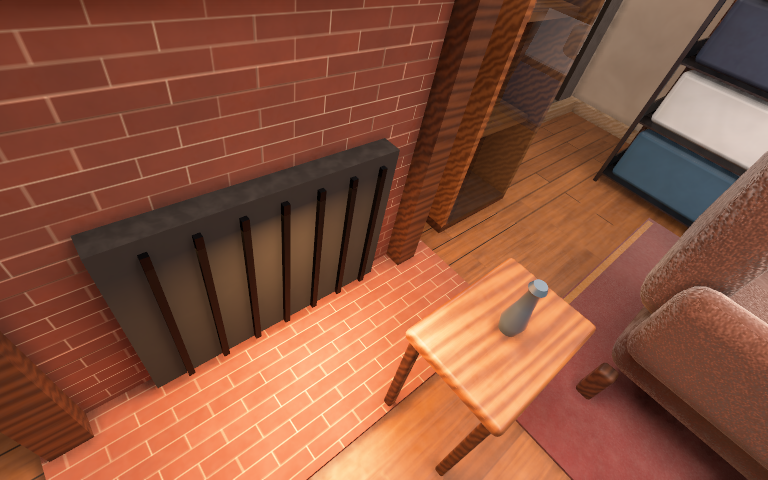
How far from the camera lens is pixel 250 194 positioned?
1.17 meters

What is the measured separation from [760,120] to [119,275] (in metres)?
3.42

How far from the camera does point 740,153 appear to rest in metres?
2.51

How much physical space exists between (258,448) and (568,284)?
189.8 cm

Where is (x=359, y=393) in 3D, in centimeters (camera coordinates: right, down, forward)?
(-10.4, 65.1, 163.6)

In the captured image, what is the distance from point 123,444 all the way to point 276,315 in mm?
678

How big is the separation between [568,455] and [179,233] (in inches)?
67.88

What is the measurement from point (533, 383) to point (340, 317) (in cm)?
96.7

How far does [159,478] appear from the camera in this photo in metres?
1.32

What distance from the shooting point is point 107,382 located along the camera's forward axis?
1379mm

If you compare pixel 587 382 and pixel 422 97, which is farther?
pixel 587 382

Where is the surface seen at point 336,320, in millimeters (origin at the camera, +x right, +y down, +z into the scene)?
(-229, 388, 1858)

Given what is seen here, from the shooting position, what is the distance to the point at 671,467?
5.471 feet

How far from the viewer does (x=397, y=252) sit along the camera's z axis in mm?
2116

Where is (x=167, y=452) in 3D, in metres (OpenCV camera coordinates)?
(-0.771, 0.757, 1.373)

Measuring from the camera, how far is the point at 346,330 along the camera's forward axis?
1.83 metres

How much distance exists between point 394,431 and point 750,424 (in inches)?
47.86

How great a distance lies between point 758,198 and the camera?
1.15 metres

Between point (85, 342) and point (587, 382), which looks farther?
point (587, 382)

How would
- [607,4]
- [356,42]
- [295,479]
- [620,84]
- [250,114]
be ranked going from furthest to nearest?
[620,84]
[607,4]
[295,479]
[356,42]
[250,114]

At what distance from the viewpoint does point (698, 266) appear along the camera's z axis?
1.32 meters

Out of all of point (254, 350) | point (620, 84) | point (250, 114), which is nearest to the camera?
point (250, 114)
